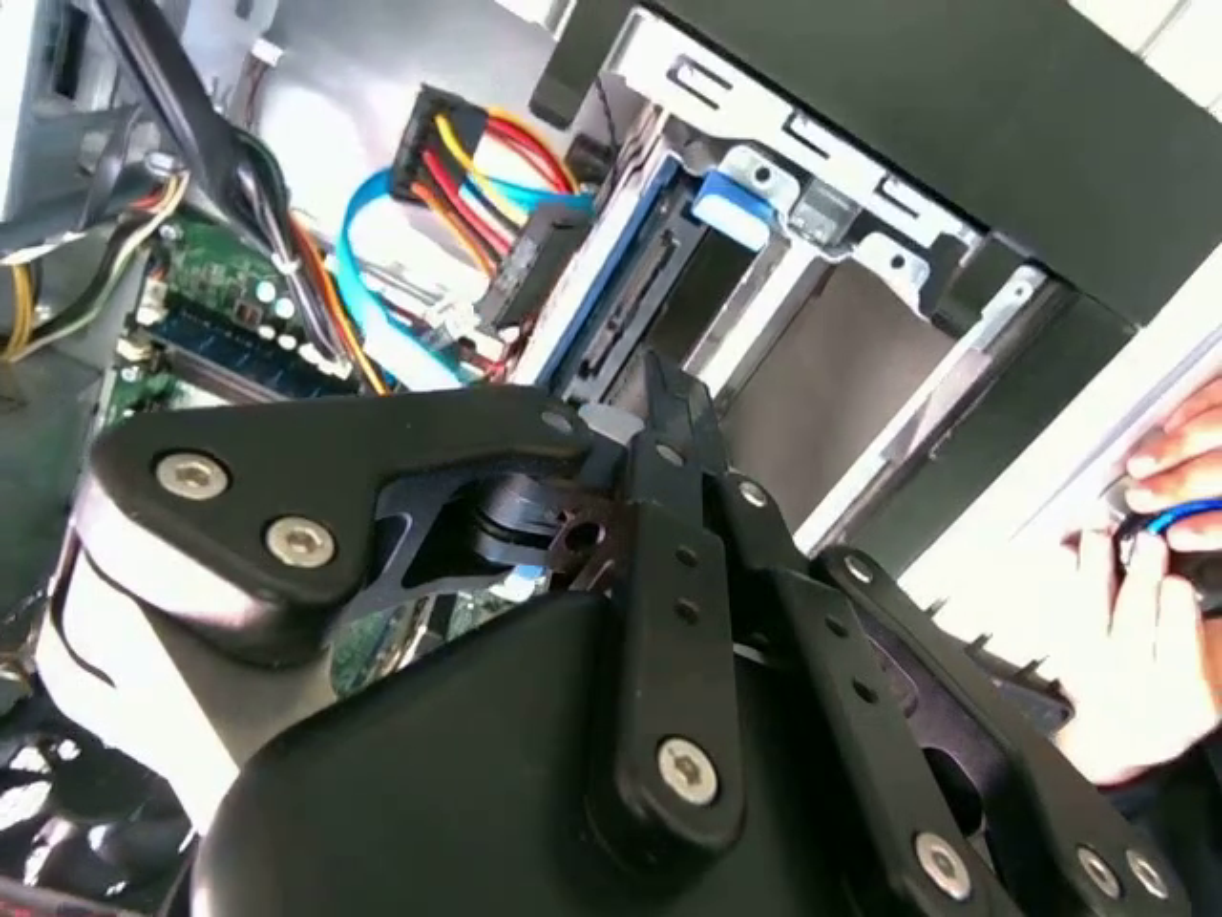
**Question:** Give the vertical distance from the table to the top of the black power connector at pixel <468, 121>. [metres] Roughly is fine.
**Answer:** Its top is 0.15 m up.

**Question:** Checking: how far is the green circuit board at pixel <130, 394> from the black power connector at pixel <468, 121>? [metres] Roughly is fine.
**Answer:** 0.27 m or so.

